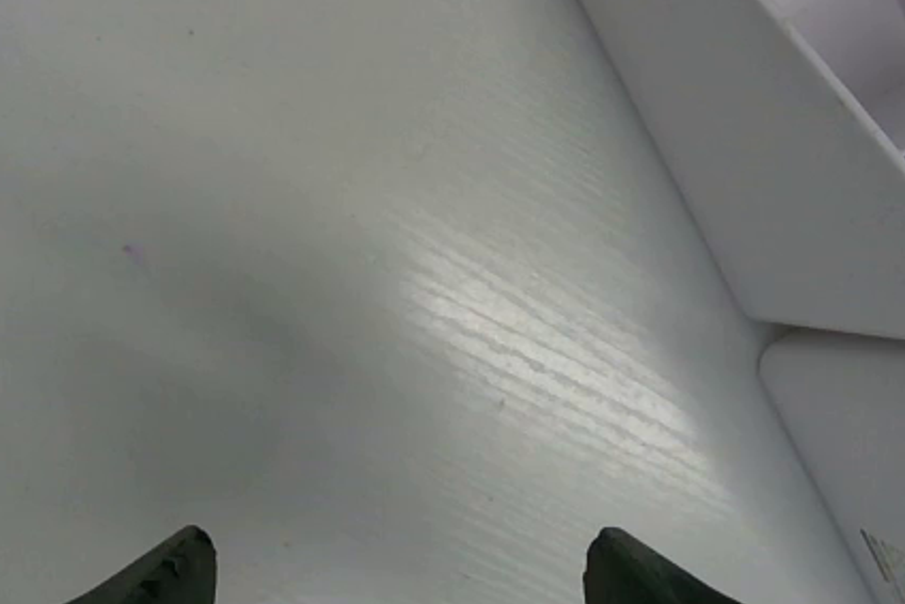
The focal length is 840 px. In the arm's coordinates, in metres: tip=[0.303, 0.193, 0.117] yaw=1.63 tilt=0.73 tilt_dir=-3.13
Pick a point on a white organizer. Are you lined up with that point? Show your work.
White organizer: at (795, 41)
Where the gripper would land, going straight down: (385, 442)
Offset right in the picture ≈ 0.085 m
Offset up in the picture ≈ 0.097 m
Picture right, in the arm's axes = (cos(yaw), sin(yaw)) = (cos(1.63), sin(1.63)) = (-0.059, 0.998)
Picture up, in the arm's axes = (-sin(yaw), cos(yaw)) = (-0.998, -0.059)
Move = offset right × picture right + offset up × picture up = 0.085 × (-0.059, 0.998) + 0.097 × (-0.998, -0.059) = (-0.102, 0.079) m
Goal = tip + move = (0.303, 0.193) + (-0.102, 0.079) = (0.201, 0.272) m
Distance to move = √((-0.102)² + 0.079²) = 0.129 m
Lined up (within 0.02 m)? 0.129 ≥ 0.02, so no
